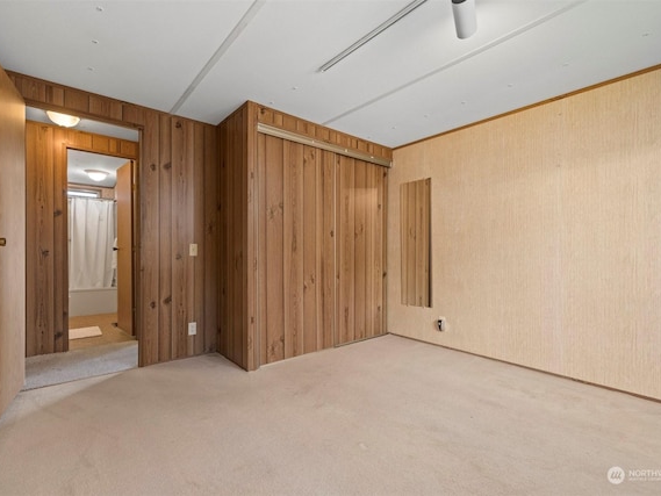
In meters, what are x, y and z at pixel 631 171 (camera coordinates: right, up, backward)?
(2.28, 0.58, -2.50)

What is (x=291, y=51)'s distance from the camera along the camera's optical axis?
214cm

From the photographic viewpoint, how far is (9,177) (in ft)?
6.75

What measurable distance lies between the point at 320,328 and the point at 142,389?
170 centimetres

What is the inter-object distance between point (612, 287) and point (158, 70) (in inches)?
151

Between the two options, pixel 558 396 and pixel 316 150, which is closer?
pixel 558 396

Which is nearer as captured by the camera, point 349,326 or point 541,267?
point 541,267

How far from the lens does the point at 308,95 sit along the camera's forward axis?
2771 millimetres

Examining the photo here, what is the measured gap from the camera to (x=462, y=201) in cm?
350

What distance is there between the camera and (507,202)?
316 centimetres

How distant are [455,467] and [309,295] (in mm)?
2028

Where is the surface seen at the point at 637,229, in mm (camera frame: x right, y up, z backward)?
(2304, 140, -2478)

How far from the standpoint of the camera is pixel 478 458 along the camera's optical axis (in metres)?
1.71

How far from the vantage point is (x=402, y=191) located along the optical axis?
4110 mm

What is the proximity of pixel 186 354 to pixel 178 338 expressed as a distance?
19 centimetres

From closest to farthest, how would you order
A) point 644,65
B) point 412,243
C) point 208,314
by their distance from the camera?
point 644,65 < point 208,314 < point 412,243

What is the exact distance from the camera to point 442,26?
75.5 inches

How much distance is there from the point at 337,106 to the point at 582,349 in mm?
2968

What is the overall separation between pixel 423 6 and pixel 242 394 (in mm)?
2748

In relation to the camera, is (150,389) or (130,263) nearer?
(150,389)

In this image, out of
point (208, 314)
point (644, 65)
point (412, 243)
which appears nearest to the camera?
point (644, 65)

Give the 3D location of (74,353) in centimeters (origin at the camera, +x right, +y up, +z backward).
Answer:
(-265, -109, -323)

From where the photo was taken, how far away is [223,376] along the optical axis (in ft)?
8.84
